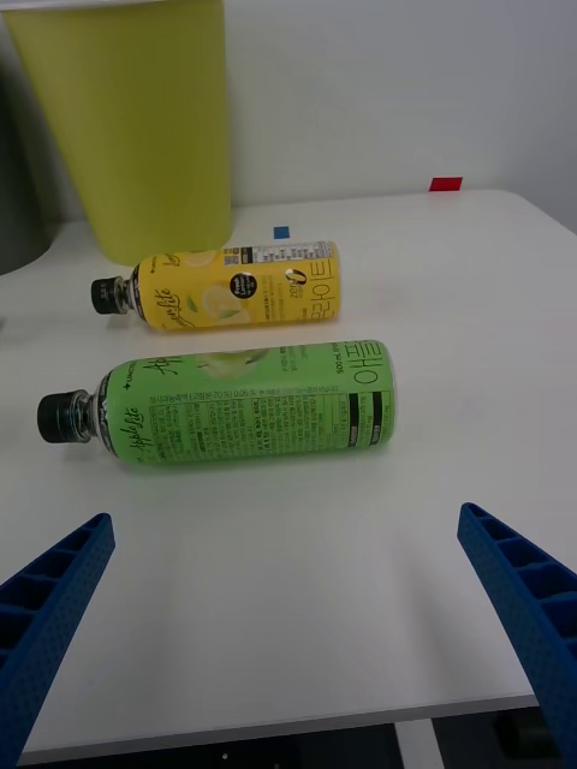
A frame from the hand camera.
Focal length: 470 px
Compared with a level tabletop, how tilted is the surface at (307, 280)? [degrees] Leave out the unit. 63
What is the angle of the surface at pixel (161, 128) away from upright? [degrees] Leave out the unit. 9
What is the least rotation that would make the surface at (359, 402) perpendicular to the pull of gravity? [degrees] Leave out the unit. 59
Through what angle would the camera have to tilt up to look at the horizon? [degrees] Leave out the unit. 39
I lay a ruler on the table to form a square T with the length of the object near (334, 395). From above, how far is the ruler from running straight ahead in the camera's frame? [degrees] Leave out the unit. 4
